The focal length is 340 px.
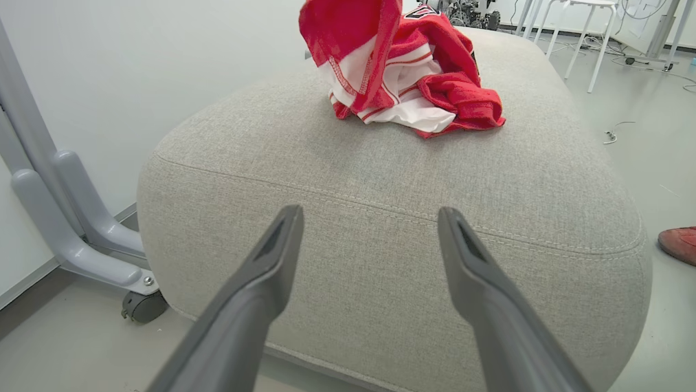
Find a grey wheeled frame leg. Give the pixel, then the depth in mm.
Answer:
(72, 237), 574 mm

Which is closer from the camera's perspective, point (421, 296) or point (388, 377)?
point (421, 296)

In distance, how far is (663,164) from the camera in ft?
3.59

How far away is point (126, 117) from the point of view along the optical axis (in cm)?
65.6

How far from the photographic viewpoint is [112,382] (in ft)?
1.56

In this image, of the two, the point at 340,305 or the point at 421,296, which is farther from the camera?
the point at 340,305

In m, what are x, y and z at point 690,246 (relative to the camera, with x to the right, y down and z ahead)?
(0.736, 0.108, 0.667)

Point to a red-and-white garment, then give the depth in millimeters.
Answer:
(353, 25), 309 millimeters

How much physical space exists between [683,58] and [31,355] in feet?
13.76

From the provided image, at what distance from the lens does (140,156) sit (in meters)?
0.70

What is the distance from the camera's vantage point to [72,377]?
18.79 inches

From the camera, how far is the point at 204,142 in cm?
36.6

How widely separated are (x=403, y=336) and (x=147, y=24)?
0.72m

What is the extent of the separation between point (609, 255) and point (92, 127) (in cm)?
76.0

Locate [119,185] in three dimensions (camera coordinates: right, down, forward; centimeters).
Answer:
(-44.7, -2.1, 66.9)

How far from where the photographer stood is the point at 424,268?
0.921ft

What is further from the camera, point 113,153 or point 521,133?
point 113,153

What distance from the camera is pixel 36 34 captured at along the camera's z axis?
0.49 metres

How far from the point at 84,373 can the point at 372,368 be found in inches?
17.16
